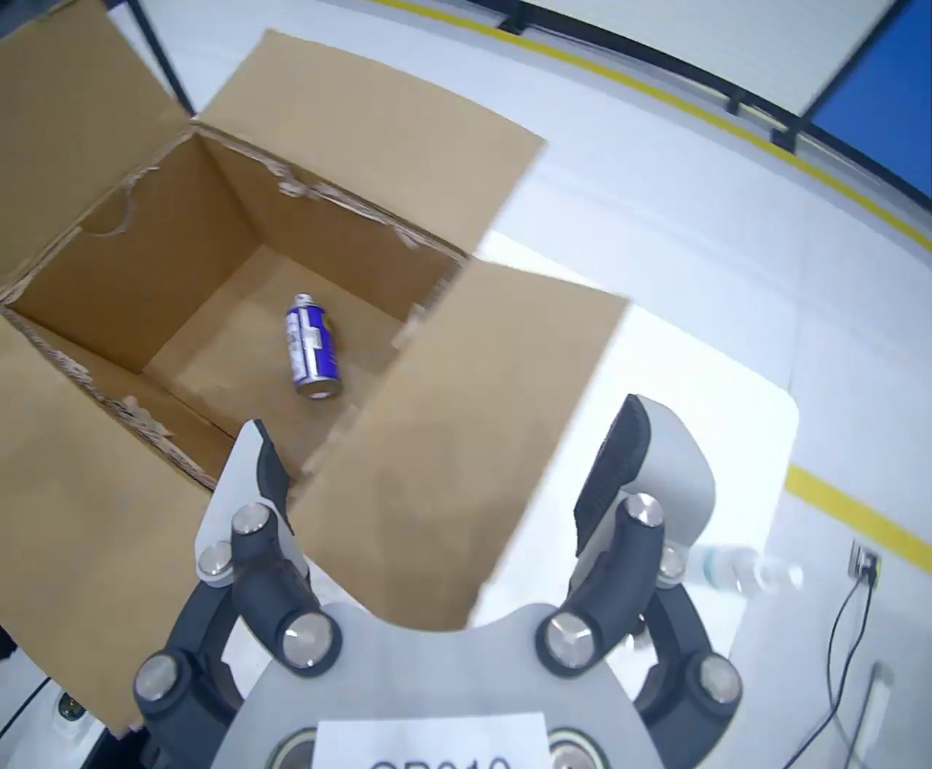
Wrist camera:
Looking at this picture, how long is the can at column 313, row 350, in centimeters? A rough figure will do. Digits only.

12

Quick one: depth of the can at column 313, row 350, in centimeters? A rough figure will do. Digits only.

36

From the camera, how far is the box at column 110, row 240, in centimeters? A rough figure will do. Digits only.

30

